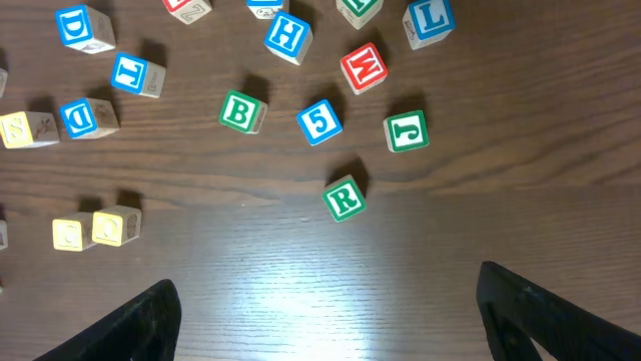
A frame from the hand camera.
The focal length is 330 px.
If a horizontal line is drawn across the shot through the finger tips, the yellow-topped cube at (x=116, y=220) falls above it.
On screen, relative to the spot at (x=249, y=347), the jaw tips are higher.
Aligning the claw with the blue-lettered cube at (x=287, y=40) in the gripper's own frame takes 26 mm left and 64 mm up.
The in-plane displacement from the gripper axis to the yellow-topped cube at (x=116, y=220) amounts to 191 mm left and 91 mm down.
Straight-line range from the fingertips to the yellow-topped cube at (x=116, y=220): 284 mm.
